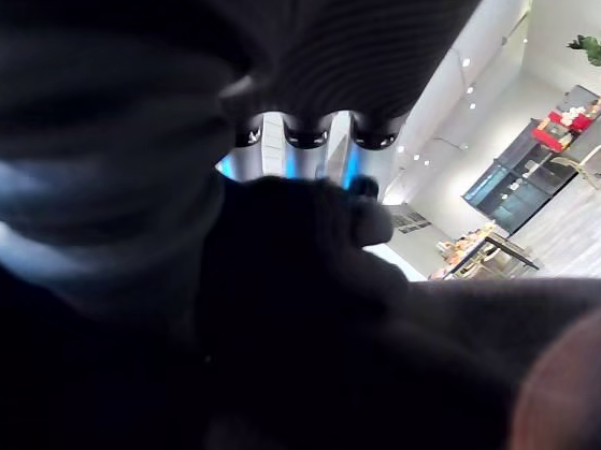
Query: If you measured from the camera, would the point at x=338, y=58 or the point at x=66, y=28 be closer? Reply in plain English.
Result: The point at x=66, y=28, it seems.
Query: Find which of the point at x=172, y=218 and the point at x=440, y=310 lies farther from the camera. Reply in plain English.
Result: The point at x=440, y=310 is farther.
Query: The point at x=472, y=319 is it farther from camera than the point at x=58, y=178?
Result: Yes
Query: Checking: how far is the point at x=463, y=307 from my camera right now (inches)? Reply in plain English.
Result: I'd estimate 3.2 in.
